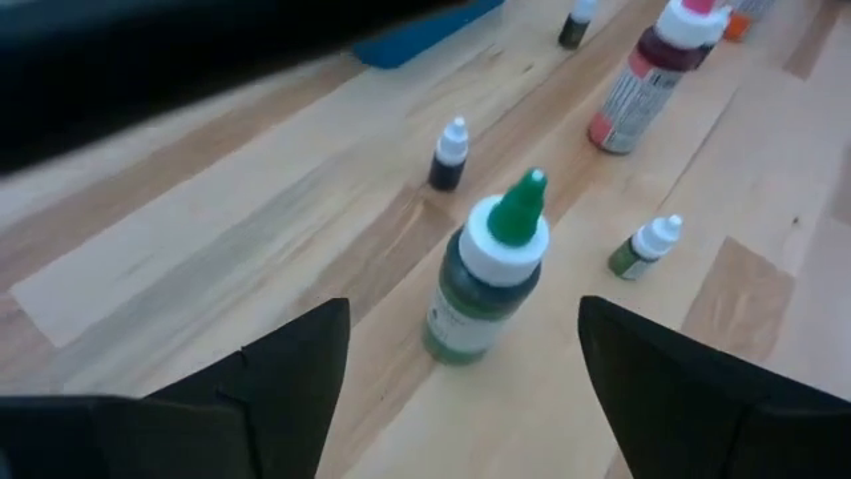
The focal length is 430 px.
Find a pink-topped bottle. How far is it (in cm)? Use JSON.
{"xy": [666, 53], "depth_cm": 24.0}
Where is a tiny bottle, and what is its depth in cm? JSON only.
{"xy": [648, 245], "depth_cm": 22.6}
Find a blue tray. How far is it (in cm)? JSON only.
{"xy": [391, 48], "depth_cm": 30.9}
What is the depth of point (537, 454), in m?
0.201
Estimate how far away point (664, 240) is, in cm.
22.0
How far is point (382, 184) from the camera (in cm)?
26.8
